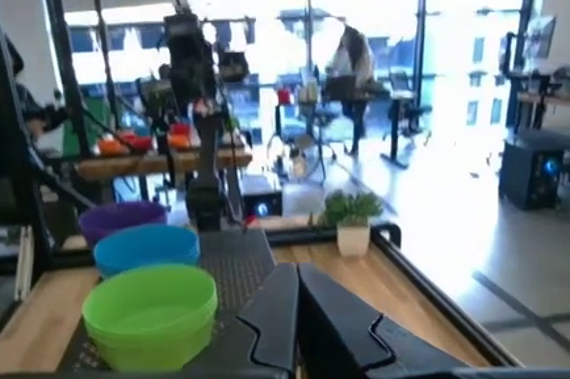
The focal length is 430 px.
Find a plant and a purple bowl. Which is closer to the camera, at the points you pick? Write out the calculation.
Plant: pixel (350, 207), depth ≈ 85.6 cm
Purple bowl: pixel (113, 217), depth ≈ 63.2 cm
Comparison: 63.2 < 85.6
Closer: purple bowl
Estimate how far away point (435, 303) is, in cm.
72.2
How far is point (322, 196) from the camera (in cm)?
389.1
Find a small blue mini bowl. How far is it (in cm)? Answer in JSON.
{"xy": [149, 245], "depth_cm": 55.1}
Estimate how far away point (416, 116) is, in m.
4.898
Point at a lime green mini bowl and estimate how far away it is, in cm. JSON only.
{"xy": [151, 307], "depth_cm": 43.6}
